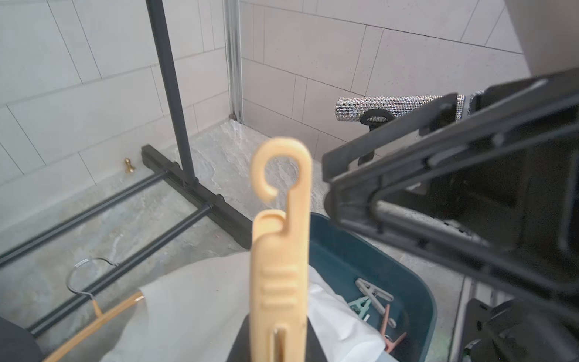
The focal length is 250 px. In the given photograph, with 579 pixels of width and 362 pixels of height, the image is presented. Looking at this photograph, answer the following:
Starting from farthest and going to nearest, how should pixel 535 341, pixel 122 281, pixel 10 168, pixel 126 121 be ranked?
pixel 126 121 > pixel 10 168 > pixel 122 281 > pixel 535 341

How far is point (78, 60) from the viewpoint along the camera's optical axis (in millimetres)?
442

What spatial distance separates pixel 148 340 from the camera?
241 millimetres

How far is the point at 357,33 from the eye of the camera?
529 millimetres

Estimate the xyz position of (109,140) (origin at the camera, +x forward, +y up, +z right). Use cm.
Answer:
(54.4, 8.6, -41.1)

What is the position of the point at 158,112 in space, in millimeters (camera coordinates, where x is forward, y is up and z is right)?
(610, 160, -333)

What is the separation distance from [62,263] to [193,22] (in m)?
0.55

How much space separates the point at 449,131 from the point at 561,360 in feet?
1.04

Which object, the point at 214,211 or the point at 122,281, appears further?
the point at 214,211

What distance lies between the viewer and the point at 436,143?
0.09m

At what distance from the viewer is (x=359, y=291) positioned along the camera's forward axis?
0.42 meters

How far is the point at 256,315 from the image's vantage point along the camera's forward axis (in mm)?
60

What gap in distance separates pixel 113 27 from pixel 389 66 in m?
0.56

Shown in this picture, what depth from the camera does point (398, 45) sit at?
500 mm

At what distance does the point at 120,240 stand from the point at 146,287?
22.5 centimetres

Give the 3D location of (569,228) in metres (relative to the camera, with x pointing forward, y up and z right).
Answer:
(0.081, -0.014, 0.086)

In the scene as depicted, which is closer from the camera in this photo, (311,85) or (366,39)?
(366,39)

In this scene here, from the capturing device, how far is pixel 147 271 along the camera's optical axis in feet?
1.32

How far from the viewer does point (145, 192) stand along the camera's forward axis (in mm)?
527

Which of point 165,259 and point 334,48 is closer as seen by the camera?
point 165,259

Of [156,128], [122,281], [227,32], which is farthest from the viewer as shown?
[227,32]

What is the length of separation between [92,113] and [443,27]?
2.274 ft

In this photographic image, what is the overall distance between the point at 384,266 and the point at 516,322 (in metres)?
0.15
